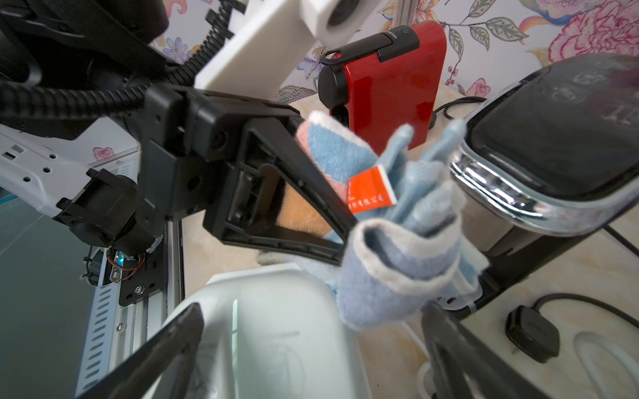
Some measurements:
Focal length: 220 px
Query: Pushing the black plug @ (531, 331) rightward: does that bring it nearer the image centre?
Result: no
Query: Hand placement for shoving the black plug toward the gripper: right or left side of it, from the camera's view?
Result: right
